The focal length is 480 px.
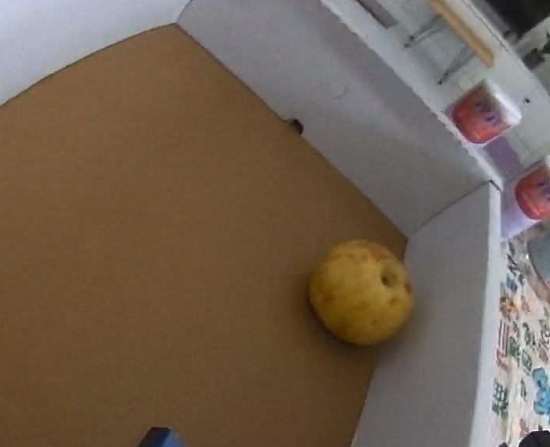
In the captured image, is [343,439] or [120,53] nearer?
[343,439]

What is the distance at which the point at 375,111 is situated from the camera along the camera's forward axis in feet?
1.22

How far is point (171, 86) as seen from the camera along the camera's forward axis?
0.34 m

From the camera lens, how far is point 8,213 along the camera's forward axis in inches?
8.71

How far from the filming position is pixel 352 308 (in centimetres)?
28.1

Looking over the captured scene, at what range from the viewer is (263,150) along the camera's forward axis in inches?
14.41

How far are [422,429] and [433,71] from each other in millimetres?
2551

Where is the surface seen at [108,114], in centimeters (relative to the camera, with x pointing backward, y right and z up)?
(-29.5, -10.7, 7.2)

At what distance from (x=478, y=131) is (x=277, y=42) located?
0.26m

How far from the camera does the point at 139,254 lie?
0.839 ft

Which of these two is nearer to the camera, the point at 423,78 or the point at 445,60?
the point at 423,78

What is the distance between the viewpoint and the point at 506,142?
8.386 feet

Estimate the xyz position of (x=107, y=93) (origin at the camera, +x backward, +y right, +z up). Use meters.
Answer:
(-0.303, -0.112, 0.089)

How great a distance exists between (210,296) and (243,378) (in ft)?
0.16

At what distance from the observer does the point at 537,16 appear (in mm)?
2334

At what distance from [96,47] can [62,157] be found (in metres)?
0.10

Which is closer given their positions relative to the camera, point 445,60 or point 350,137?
point 350,137
